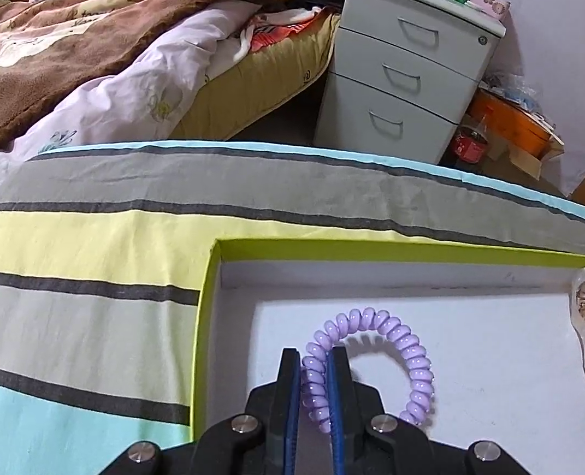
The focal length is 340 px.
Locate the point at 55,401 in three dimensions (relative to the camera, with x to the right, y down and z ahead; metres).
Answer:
(-0.101, 0.064, 0.102)

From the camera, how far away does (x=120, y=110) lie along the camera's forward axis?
35.2cm

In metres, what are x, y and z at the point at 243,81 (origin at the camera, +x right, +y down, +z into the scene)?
(-0.100, -0.315, 0.621)

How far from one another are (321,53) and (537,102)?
2.689 feet

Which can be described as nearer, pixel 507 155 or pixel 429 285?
pixel 429 285

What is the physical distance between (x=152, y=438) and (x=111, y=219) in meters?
0.11

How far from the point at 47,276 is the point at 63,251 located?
0.054 feet

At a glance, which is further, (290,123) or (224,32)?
(290,123)

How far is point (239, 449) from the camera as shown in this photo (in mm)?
67

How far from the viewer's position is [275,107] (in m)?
0.76

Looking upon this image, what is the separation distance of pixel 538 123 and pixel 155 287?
3.905ft

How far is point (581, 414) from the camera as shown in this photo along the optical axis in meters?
0.12

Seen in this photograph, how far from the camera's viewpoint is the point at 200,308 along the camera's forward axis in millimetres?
105

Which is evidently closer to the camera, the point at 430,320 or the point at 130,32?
the point at 430,320

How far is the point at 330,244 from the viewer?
5.19 inches

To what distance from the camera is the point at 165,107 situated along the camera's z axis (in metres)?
0.42

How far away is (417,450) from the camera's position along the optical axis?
6.3 centimetres

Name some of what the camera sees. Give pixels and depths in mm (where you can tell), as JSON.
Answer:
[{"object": "purple spiral hair tie", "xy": [371, 368]}, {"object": "striped fabric cover", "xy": [71, 289], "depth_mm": 135}, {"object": "brown blanket", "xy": [60, 42]}]
